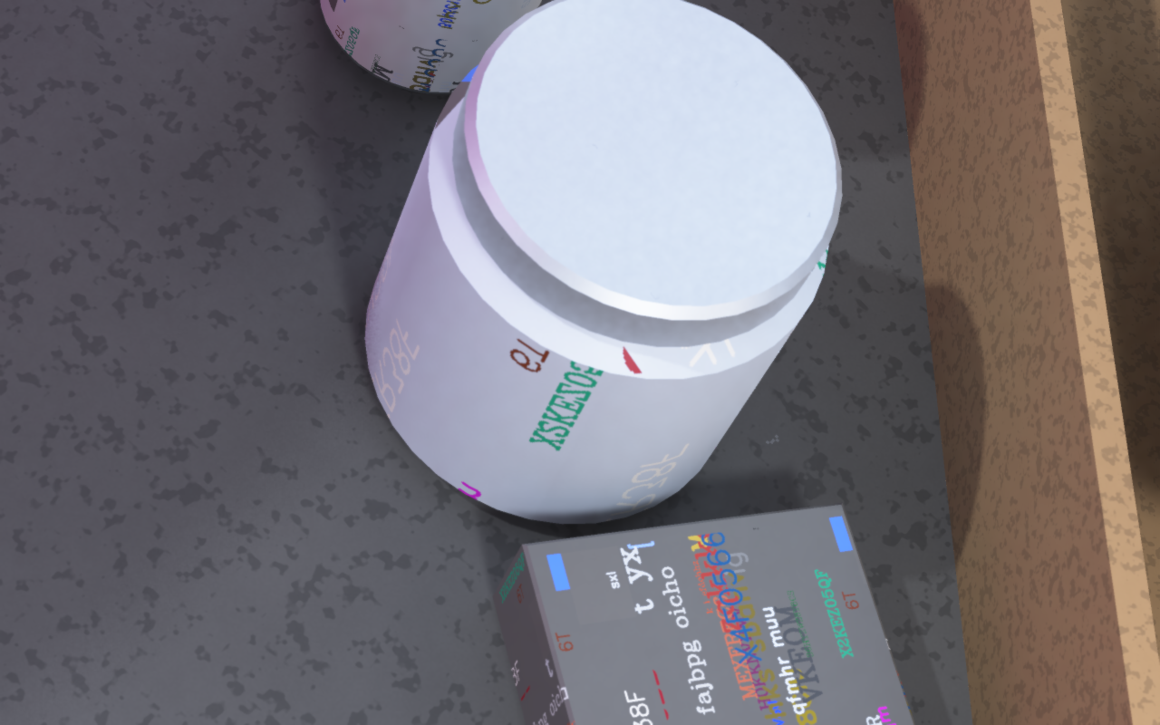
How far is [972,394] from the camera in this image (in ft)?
2.053

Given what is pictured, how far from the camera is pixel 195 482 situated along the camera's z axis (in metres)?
0.584

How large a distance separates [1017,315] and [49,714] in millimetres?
233

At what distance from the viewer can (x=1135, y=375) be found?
26.11 inches

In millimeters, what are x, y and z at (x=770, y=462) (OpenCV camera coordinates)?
(45, 24, 626)

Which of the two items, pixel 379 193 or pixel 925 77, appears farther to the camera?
pixel 925 77

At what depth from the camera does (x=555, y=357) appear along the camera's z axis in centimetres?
53.8

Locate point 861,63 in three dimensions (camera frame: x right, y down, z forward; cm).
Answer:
(7.4, -7.8, 69.4)

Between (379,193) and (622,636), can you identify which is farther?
(379,193)

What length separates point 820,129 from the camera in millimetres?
557

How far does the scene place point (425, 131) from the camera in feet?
2.121

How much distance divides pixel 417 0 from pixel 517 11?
2.6cm

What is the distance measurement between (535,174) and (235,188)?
0.384ft

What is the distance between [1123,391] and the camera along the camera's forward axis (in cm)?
66.0

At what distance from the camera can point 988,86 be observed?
63.6cm

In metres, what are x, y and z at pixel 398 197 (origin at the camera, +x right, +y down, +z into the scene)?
(-0.044, -0.040, 0.635)

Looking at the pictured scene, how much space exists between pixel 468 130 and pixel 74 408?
0.117 meters

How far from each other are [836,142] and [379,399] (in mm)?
151

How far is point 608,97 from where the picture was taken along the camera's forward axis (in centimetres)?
54.6

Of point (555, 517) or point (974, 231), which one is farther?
point (974, 231)

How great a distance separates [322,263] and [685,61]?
0.366 ft

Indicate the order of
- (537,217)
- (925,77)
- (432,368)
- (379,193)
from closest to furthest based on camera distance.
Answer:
(537,217)
(432,368)
(379,193)
(925,77)

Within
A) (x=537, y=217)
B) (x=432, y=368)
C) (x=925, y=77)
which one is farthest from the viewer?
(x=925, y=77)
